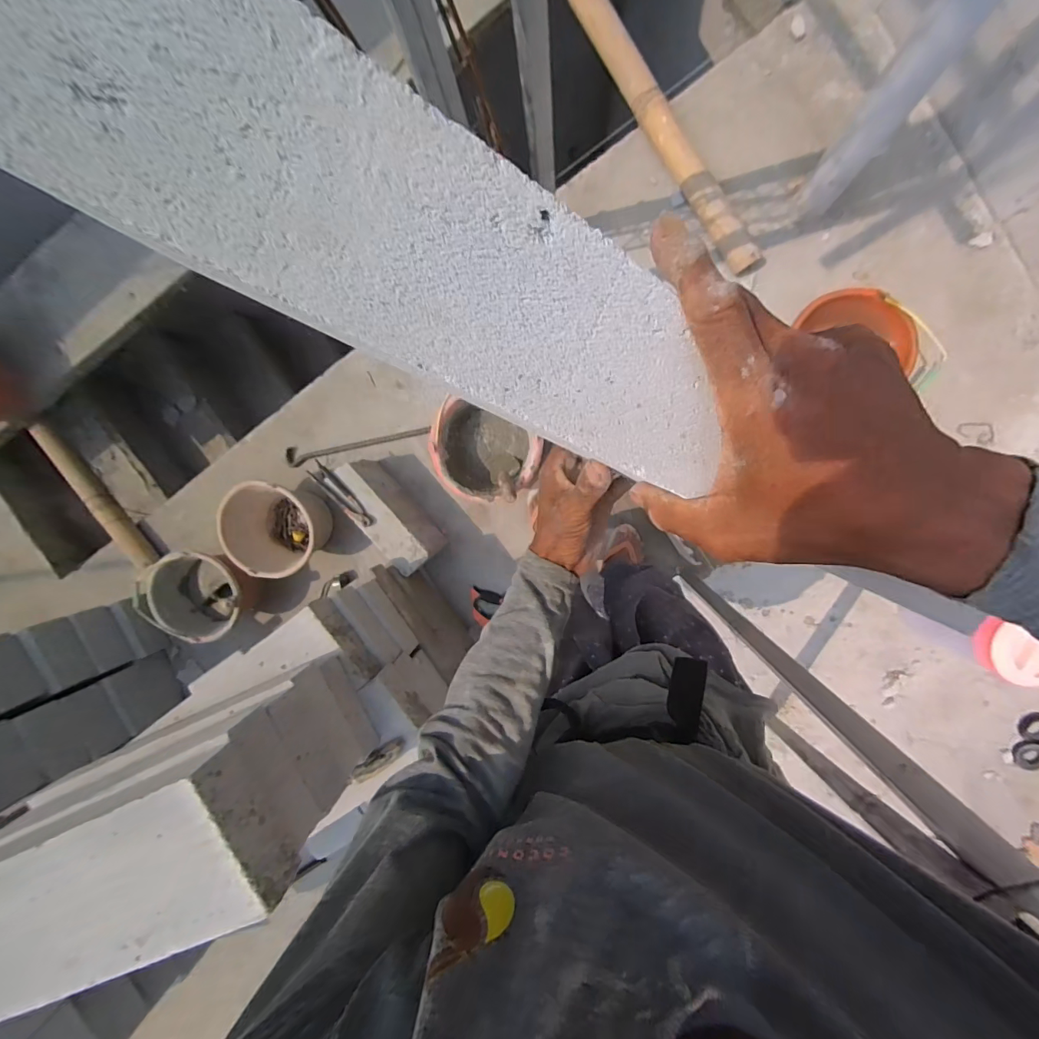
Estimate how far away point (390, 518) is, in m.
1.236
